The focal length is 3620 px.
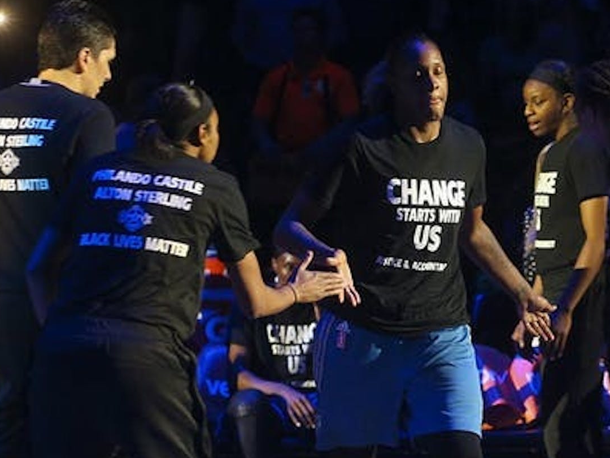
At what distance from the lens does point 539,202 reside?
624 inches

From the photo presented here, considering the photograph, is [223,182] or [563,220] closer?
[223,182]

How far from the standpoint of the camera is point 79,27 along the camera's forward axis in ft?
43.8

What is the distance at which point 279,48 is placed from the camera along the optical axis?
2228 centimetres

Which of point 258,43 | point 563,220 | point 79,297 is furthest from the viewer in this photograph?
point 258,43

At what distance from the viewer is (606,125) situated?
46.1 ft

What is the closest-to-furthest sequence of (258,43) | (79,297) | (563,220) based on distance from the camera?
(79,297)
(563,220)
(258,43)

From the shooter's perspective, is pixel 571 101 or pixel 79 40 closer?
pixel 79 40

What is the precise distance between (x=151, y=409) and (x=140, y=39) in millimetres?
11640

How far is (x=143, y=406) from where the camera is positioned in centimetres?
1118

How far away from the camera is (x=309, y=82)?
20.9 metres

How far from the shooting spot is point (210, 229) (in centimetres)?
1166

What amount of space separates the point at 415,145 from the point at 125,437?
2.60m

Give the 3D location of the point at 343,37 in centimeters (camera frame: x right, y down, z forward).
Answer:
(23, -118, 2228)

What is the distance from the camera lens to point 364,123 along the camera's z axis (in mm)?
13600

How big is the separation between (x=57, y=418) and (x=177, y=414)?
1.28 feet

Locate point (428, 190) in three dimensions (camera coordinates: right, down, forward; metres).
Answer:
(0.45, -0.14, 13.28)

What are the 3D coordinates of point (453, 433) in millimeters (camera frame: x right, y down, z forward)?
(530, 729, 12880)

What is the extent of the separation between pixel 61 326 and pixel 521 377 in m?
6.89

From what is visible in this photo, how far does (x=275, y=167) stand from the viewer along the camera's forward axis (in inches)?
807

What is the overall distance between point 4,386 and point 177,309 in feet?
5.48

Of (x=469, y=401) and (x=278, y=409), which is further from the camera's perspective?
(x=278, y=409)

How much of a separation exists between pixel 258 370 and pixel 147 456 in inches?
254
